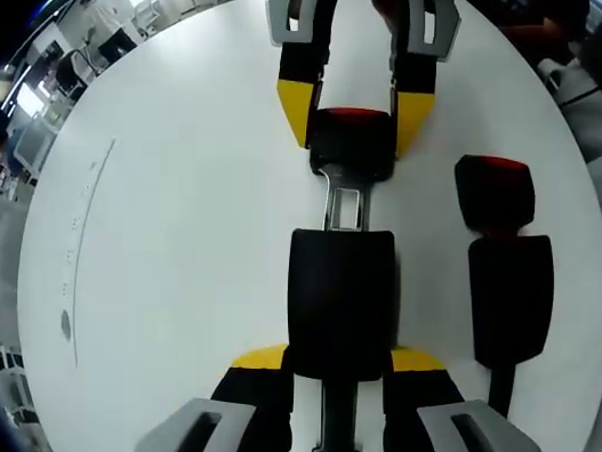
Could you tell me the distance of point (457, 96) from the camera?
6.39 inches

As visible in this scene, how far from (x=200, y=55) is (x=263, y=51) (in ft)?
0.373

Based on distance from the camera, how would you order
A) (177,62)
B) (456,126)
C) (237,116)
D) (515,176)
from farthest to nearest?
1. (177,62)
2. (237,116)
3. (456,126)
4. (515,176)

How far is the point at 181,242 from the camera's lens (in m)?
0.170

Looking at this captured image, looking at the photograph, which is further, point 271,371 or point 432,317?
point 432,317

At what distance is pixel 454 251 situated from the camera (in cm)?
12.9

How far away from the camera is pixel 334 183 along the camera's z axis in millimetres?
147

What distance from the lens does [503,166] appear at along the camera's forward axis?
10.7cm

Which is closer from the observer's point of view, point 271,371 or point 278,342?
point 271,371

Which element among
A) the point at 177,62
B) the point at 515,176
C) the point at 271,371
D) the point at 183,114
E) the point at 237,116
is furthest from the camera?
the point at 177,62

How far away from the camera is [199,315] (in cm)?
15.1

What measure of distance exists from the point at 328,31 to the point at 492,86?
19.7cm

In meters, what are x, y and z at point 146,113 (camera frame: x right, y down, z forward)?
(-0.204, -0.142, 0.242)

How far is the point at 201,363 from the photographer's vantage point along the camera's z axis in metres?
0.140

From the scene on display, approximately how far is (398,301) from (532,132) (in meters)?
0.212

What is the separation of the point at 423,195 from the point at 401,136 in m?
0.042

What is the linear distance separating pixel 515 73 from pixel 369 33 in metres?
0.191

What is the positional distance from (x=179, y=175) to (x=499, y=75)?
1.145 feet

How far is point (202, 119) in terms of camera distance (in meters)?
0.207

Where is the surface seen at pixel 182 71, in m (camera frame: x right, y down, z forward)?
(-0.173, -0.211, 0.256)

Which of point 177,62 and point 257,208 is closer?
point 257,208

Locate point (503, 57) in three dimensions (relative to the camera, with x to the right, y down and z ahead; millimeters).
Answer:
(250, -227, 171)

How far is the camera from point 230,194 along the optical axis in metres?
0.172
